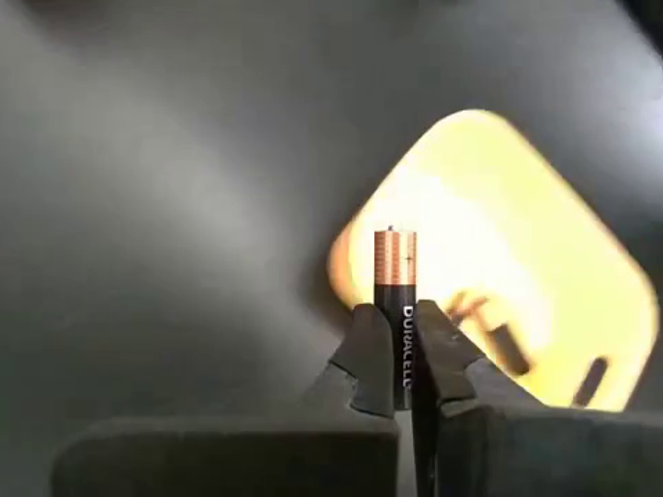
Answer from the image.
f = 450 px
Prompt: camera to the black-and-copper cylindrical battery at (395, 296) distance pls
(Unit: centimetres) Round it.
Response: 10 centimetres

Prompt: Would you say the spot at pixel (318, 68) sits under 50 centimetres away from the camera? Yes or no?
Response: yes

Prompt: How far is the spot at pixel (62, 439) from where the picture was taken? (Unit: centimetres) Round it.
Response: 18 centimetres

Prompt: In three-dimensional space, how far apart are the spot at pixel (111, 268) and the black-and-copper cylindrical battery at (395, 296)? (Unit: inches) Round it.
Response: 6 inches

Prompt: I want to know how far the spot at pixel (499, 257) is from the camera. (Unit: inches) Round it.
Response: 10 inches

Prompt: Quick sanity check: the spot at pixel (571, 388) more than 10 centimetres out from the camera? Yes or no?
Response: yes

